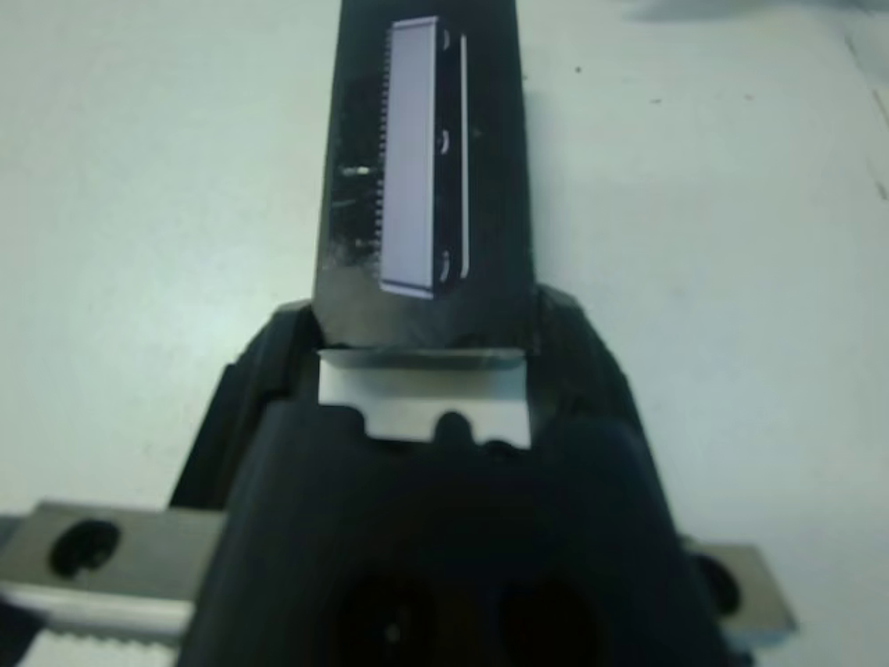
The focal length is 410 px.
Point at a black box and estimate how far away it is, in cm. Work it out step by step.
Pixel: (427, 264)
Endpoints: (325, 176), (527, 176)
Apparent size = 527 − 325 = 202 px
Physical size ≈ 5.5 cm
Depth = focal length × physical size / apparent size = 410 × 5.5 / 202 = 11.2 cm
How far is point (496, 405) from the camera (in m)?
0.127
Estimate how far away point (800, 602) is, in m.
0.111
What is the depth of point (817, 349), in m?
0.130
